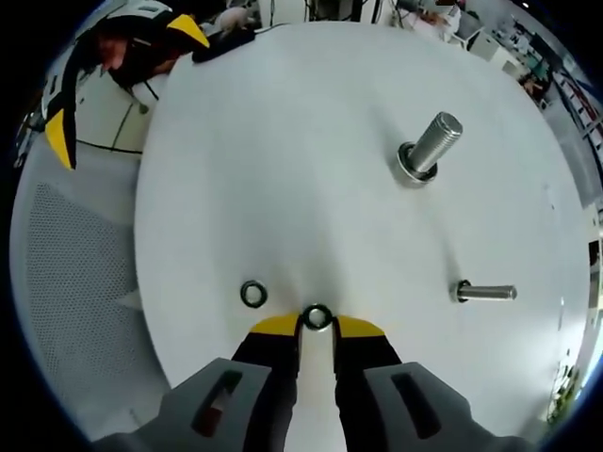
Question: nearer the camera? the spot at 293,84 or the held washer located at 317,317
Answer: the held washer located at 317,317

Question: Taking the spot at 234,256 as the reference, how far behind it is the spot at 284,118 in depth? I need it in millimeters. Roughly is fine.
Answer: 26 mm

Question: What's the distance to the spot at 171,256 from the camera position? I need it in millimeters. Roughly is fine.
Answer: 130 mm

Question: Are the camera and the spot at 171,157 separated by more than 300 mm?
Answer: nope

